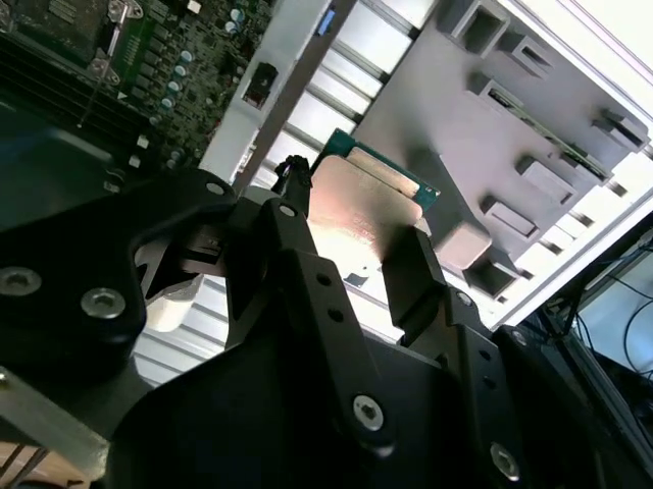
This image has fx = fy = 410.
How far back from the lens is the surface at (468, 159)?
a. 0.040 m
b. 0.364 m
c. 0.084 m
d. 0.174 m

b. 0.364 m

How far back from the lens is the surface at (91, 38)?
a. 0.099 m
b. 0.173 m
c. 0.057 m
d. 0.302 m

d. 0.302 m

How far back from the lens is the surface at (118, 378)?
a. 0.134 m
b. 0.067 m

b. 0.067 m

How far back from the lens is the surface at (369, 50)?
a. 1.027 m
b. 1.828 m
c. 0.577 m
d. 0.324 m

d. 0.324 m

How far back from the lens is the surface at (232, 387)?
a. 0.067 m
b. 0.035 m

a. 0.067 m

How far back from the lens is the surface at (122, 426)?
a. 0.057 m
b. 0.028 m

a. 0.057 m

